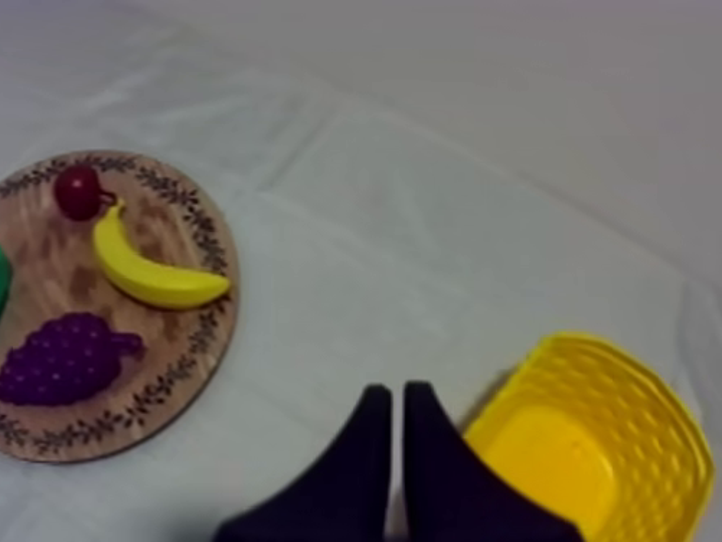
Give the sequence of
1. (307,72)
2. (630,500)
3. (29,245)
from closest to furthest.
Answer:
(630,500) < (29,245) < (307,72)

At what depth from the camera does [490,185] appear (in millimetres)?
583

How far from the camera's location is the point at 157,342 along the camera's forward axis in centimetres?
42.6

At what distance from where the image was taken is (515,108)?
0.565 metres

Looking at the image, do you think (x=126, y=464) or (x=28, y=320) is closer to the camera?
(x=126, y=464)

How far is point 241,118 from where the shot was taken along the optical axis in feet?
1.879

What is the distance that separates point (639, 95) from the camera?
489mm

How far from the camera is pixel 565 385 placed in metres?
0.426

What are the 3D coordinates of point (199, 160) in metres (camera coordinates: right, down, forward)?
(-0.161, -0.108, 0.533)

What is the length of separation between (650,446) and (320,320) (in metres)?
0.294

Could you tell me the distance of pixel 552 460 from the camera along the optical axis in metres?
0.429

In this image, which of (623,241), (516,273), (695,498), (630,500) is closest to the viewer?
(695,498)

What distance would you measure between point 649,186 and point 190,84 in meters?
0.519

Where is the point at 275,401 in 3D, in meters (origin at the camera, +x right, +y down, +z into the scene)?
(-0.067, 0.100, 0.423)

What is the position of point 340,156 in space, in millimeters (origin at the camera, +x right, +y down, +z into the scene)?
(-21, -117, 567)

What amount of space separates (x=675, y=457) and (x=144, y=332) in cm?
43.6

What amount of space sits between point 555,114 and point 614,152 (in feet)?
0.245

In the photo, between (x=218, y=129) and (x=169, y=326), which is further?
(x=218, y=129)

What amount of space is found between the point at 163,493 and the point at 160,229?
228 millimetres

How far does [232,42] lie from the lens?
0.641m

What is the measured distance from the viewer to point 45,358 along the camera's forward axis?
1.176 feet

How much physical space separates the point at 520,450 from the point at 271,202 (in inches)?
12.37

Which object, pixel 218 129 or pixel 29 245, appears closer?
pixel 29 245
